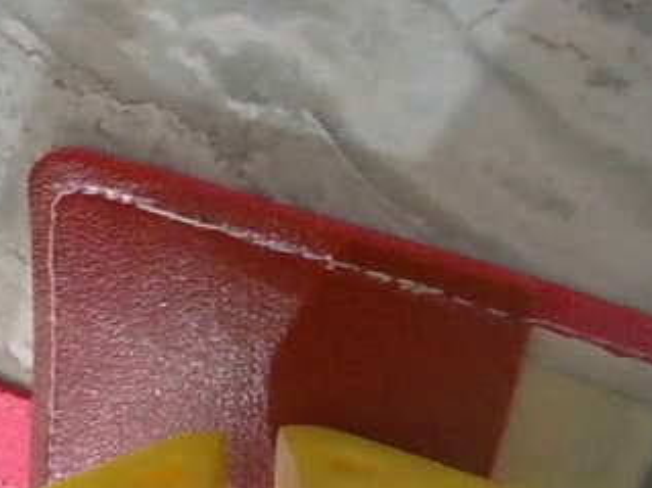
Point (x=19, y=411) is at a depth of 4.5in.
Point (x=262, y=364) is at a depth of 3.6in.
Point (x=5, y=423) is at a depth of 4.6in.
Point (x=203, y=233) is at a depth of 3.4in.
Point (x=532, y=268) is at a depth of 3.1in.
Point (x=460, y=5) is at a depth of 2.7in.
